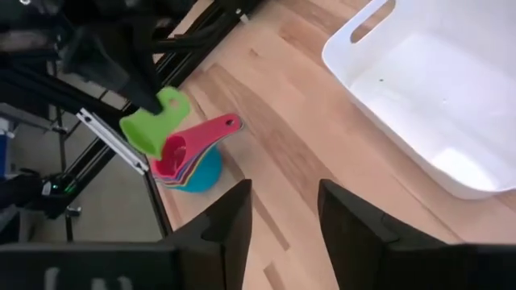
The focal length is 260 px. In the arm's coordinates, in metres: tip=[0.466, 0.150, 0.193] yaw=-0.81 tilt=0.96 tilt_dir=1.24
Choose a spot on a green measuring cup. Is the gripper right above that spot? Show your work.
Green measuring cup: pixel (155, 122)
Spot straight below the gripper: (382, 238)
Gap right in the picture: about -0.151 m
Gap up in the picture: about 0.098 m
Picture right, in the arm's axes = (cos(yaw), sin(yaw)) = (cos(-0.81), sin(-0.81)) = (0.689, -0.724)
Picture up, in the arm's axes = (-sin(yaw), cos(yaw)) = (0.724, 0.689)
Move = gap right * picture right + gap up * picture up = -0.151 * (0.689, -0.724) + 0.098 * (0.724, 0.689) = (-0.033, 0.177) m
Target = tip + move = (0.466, 0.150) + (-0.033, 0.177) = (0.433, 0.327) m
Length of the move = sqrt((-0.033)^2 + 0.177^2) = 0.180 m
Lined up (within 0.02 m)? 0.180 >= 0.02, so no
